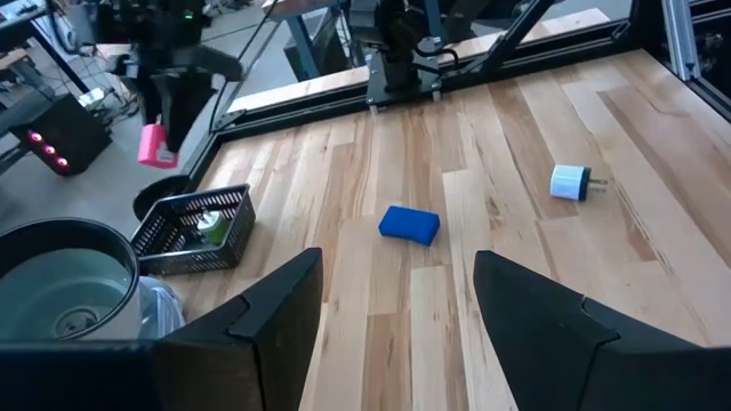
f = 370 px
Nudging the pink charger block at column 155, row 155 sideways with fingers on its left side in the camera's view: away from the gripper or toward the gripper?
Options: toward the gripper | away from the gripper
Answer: toward the gripper
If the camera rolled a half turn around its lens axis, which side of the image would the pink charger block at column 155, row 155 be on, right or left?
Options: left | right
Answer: right
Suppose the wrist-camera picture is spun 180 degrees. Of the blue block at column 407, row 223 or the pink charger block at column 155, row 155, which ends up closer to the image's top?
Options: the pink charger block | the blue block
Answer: the blue block
